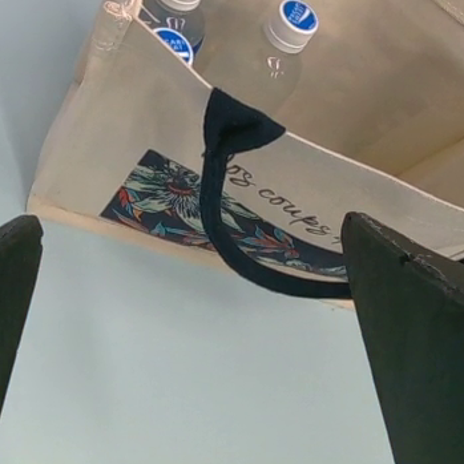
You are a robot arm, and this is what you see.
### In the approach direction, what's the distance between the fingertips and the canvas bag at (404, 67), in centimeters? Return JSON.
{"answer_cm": 24.2}

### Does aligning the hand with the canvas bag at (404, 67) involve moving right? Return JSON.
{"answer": true}

